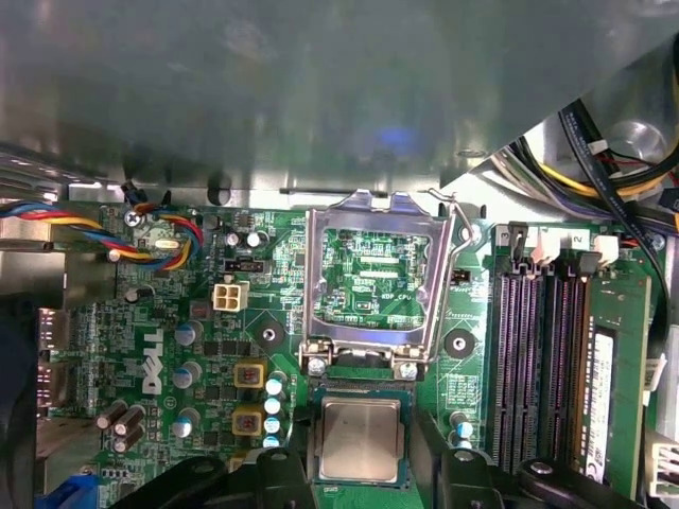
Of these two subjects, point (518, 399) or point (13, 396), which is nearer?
point (13, 396)

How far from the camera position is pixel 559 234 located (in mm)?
163

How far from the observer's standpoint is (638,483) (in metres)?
0.13

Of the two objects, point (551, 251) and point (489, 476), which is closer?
point (489, 476)

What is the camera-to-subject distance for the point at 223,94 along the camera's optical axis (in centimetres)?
6.7

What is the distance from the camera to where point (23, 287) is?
137mm

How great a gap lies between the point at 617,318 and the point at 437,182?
2.97 inches

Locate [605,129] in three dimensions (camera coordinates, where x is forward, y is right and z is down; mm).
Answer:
(174, 111, -54)

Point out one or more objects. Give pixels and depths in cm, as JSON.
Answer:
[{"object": "chip", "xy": [361, 436], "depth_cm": 16.0}, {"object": "green motherboard", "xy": [159, 318], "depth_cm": 16.8}]

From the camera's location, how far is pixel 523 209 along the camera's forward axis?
0.17 metres

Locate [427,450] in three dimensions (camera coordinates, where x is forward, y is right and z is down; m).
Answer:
(0.124, 0.026, 0.057)

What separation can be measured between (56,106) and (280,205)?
10.0 centimetres

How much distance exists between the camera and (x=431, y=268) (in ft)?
0.48

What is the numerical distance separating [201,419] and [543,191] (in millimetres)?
160

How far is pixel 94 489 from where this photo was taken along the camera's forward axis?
0.17 metres

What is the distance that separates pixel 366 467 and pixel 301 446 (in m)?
0.05

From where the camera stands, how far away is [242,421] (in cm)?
16.0
